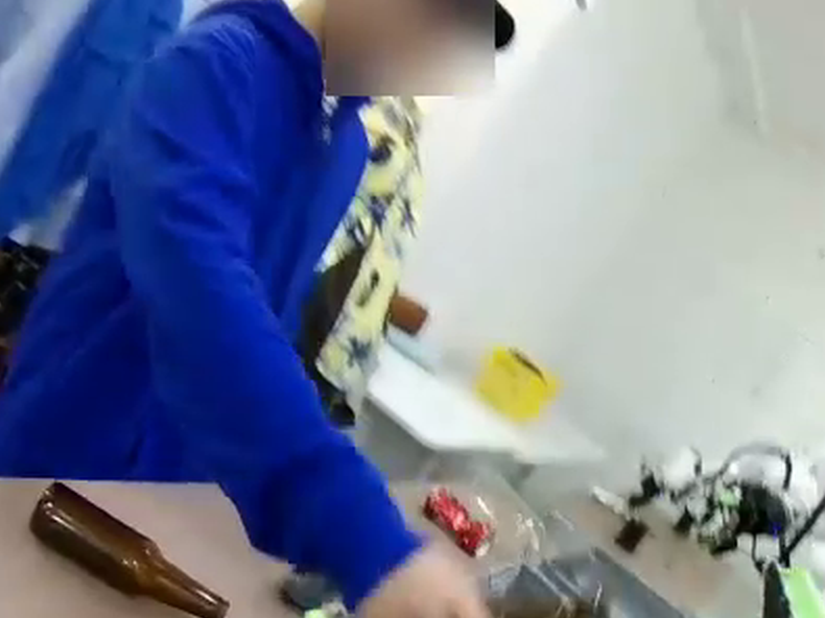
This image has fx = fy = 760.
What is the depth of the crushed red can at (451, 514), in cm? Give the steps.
True size ≈ 12.8 cm
Edges: (429, 493), (487, 547)
Size in the image = √((487 − 429)² + (547 − 493)²) = 79 px
Distance from the camera = focal length × true size ÷ size in the image = 760 × 12.8 ÷ 79 = 123.1 cm
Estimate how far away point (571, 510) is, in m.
2.411
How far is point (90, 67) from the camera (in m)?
1.002
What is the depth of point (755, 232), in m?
3.503
